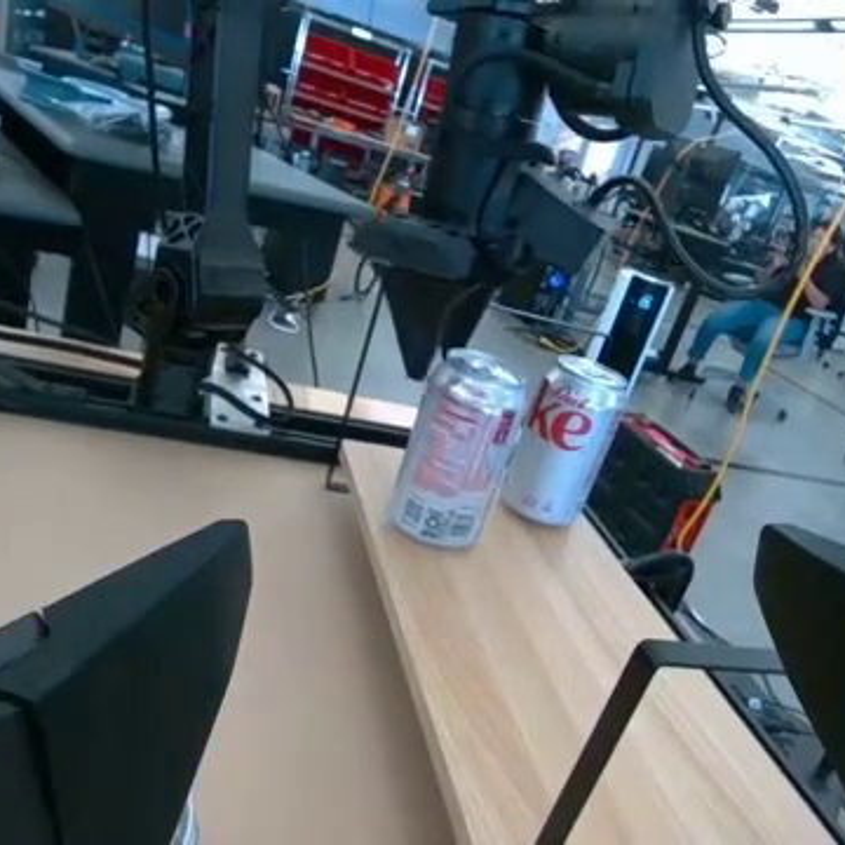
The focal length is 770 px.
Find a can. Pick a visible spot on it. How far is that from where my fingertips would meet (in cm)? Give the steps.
Where the fingertips would meet: pixel (511, 556), depth ≈ 10.9 cm
Can: pixel (465, 430), depth ≈ 47.7 cm
Ahead = object depth − fingertip depth = 47.7 − 10.9 = 36.8 cm
Right of the fingertips ≈ 0.7 cm
Down from the fingertips ≈ -1.6 cm
Distance = √(ahead² + right² + down²) = √(36.8² + 0.7² + (-1.6)²) = 36.8 cm
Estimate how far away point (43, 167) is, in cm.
100.1
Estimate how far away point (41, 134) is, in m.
0.982
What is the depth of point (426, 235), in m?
0.406
